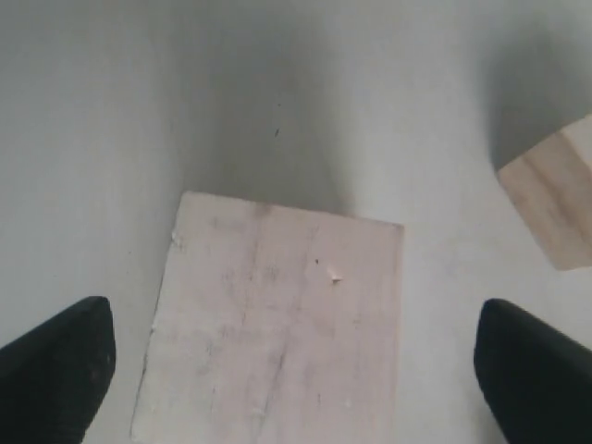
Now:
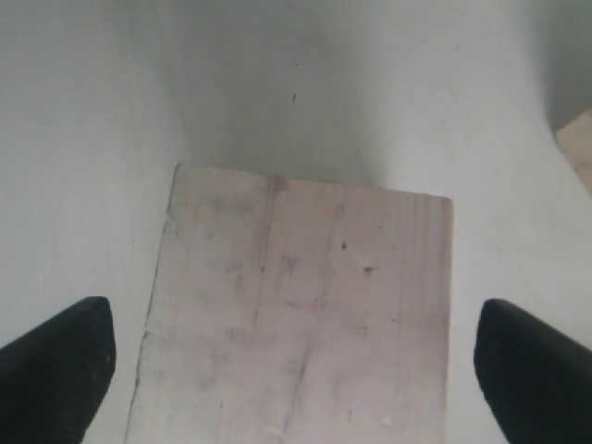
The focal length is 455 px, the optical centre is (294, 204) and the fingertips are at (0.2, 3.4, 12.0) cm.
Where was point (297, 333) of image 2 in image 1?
[277, 331]
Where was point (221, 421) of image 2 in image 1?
[213, 403]
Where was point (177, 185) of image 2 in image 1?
[182, 207]
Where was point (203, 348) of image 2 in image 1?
[200, 342]
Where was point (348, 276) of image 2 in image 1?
[319, 285]
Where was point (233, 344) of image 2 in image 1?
[225, 340]
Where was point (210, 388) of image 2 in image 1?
[205, 375]
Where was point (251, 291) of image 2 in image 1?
[240, 296]
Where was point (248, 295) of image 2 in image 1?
[238, 299]
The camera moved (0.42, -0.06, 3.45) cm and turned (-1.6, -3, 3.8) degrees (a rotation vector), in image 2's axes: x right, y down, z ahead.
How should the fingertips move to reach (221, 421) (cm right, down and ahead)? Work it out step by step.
In image 1: (213, 403)
Lens distortion: small
Corrected for the turn = (213, 403) rotated by (1.6, 3, -3.8) degrees = (251, 391)
Disparity in x = 251 - 221 = 30 px
Pixels from centre = 251 - 294 = -43 px
Depth = (focal length * move right - pixels from centre * move ahead) / disparity = (455 * 0.42 - (-43) * 3.45) / 30 = (191.1 - (-148.35)) / 30 = 339.45 / 30 = 11.3 cm
Right of the camera = (x - centre x) * depth / focal length = (221 - 294) * 11.3 / 455 = -1.8 cm
Down from the camera = (y - centre y) * depth / focal length = (421 - 204) * 11.3 / 455 = 5.4 cm
Offset = (right, down, depth) - fingertips = (-1.8, 5.4, 11.3) - (0.2, 3.4, 12.0) = (-2.0, 2.0, -0.7) cm
Between the fingers? maybe
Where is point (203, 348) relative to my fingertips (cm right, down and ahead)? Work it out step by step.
In image 1: (200, 342)
Lens distortion: small
Corrected for the turn = (200, 342) rotated by (1.6, 3, -3.8) degrees = (234, 332)
Disparity in x = 234 - 203 = 31 px
Pixels from centre = 234 - 294 = -60 px
Depth = (focal length * move right - pixels from centre * move ahead) / disparity = (455 * 0.42 - (-60) * 3.45) / 31 = (191.1 - (-207)) / 31 = 398.1 / 31 = 12.8 cm
Right of the camera = (x - centre x) * depth / focal length = (203 - 294) * 12.8 / 455 = -2.6 cm
Down from the camera = (y - centre y) * depth / focal length = (348 - 204) * 12.8 / 455 = 4.1 cm
Offset = (right, down, depth) - fingertips = (-2.6, 4.1, 12.8) - (0.2, 3.4, 12.0) = (-2.8, 0.7, 0.8) cm
Between the fingers? maybe
